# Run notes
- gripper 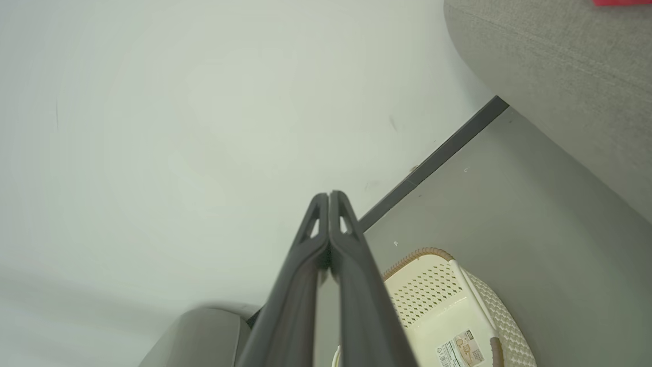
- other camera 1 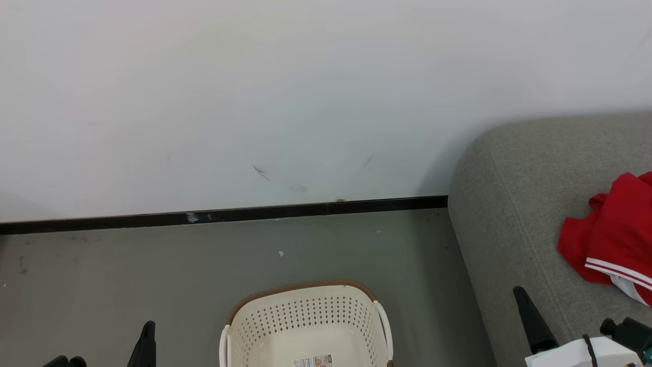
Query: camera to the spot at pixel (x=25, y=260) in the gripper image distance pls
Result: The spot at pixel (x=25, y=260) in the gripper image sits 85.0 centimetres from the camera.
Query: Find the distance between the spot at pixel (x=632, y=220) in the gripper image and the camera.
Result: From the lens, the spot at pixel (x=632, y=220) in the gripper image is about 38.0 centimetres away.
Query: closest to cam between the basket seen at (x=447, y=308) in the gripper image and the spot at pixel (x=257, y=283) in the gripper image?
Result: When the basket seen at (x=447, y=308) in the gripper image and the spot at pixel (x=257, y=283) in the gripper image are compared by distance to the camera, the closer is the basket seen at (x=447, y=308) in the gripper image.
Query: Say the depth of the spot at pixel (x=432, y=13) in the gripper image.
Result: The depth of the spot at pixel (x=432, y=13) in the gripper image is 49.0 centimetres.
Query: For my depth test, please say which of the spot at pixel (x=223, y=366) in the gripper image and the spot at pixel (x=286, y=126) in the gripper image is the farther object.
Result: Of the spot at pixel (x=223, y=366) in the gripper image and the spot at pixel (x=286, y=126) in the gripper image, the one sitting further away is the spot at pixel (x=223, y=366) in the gripper image.
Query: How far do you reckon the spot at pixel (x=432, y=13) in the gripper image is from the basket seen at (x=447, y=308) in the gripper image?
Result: The Euclidean distance from the spot at pixel (x=432, y=13) in the gripper image to the basket seen at (x=447, y=308) in the gripper image measures 52.8 centimetres.
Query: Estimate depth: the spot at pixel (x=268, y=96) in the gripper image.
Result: The spot at pixel (x=268, y=96) in the gripper image sits 57.3 centimetres from the camera.
